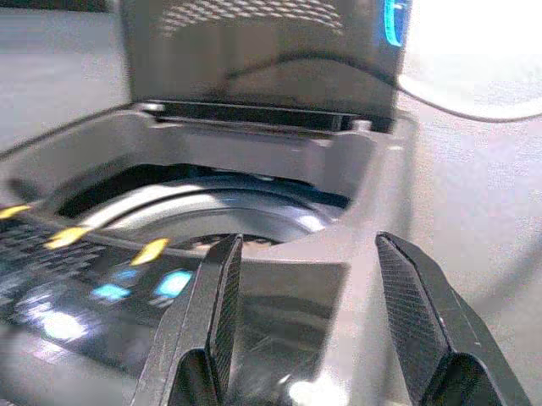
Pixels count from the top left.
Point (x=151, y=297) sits 6.9 inches from the camera.
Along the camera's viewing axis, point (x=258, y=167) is 20.5 inches out.
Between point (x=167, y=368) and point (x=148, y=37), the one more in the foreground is point (x=167, y=368).
